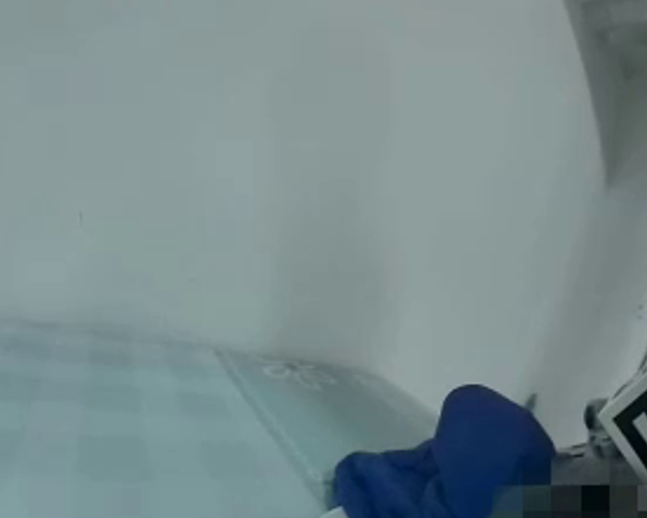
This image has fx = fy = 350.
The cloth at pixel 455,484 is how far from the camera?
20.8 cm
The surface at 233,251 is how far from the camera?
56.8 cm
The surface at 385,113 is how far from the camera?
67.2 cm
The surface at 561,500 is how far from the camera?
17.2 cm
The surface at 202,148 is how far from the camera?
52.6 cm
